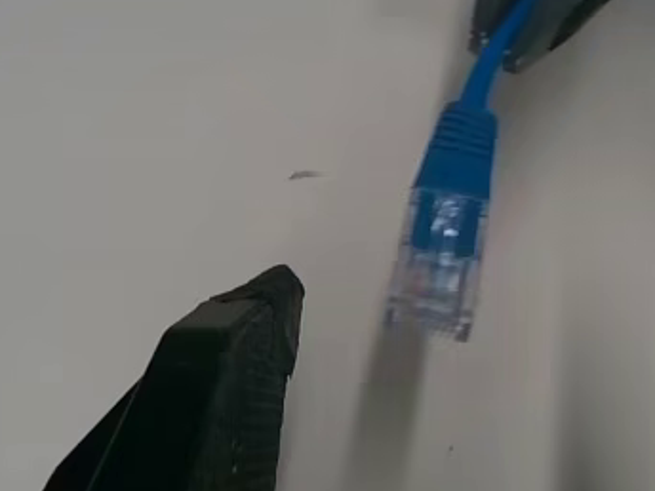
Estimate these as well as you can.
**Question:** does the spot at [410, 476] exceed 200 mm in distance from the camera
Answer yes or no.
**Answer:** no

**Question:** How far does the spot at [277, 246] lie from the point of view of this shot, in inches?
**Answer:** about 6.9 in

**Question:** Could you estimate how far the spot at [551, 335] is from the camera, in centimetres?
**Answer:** about 15.4 cm

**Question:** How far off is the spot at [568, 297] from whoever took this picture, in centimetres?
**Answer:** about 15.8 cm

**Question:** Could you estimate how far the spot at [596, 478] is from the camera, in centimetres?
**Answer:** about 13.5 cm

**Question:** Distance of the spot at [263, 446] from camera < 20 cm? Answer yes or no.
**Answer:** yes

